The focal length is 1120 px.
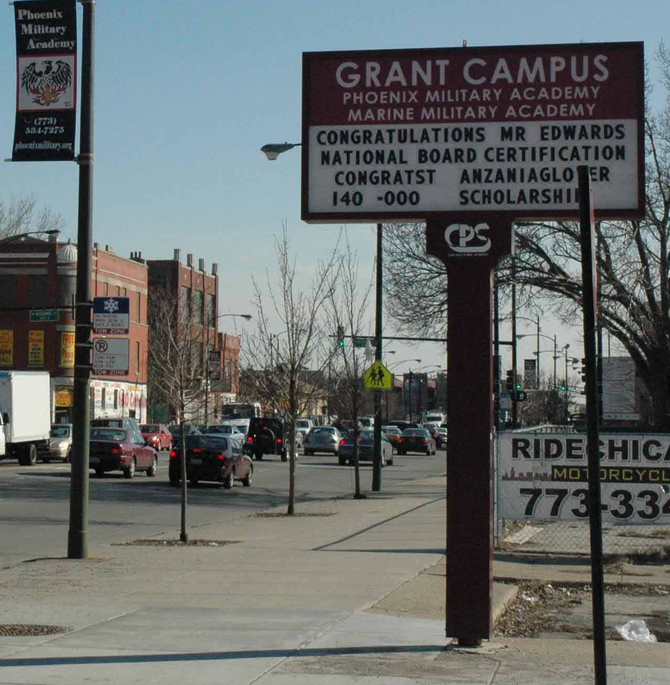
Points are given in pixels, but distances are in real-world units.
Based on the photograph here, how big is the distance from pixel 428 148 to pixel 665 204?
2149 cm

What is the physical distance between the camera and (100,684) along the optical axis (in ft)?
23.2

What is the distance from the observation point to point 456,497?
8.40m

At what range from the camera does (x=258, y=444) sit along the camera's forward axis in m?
50.1

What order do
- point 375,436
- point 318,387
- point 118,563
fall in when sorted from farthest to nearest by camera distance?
1. point 375,436
2. point 318,387
3. point 118,563

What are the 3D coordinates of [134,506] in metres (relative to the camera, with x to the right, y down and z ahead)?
(-4.36, 3.55, 24.39)

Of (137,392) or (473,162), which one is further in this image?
(137,392)

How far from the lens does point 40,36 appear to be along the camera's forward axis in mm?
14436

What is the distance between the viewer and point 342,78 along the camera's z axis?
9.04m

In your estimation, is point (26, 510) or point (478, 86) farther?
point (26, 510)

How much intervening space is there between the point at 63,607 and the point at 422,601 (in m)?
3.34

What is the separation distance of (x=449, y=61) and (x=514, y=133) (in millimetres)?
784

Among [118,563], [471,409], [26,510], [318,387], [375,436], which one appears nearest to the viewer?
[471,409]

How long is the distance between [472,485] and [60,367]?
2571 inches

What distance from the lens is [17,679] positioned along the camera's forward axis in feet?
23.7

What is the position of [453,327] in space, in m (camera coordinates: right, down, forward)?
(0.91, -0.12, 8.59)

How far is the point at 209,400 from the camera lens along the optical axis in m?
26.4

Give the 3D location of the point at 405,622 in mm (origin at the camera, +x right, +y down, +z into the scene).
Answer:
(597, 2380, 9534)

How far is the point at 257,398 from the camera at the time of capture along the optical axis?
29.0 m

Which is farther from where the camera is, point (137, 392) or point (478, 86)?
point (137, 392)

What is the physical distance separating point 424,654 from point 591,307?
3.69 metres

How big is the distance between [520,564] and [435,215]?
6725 mm

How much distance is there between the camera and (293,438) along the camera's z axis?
76.5 feet
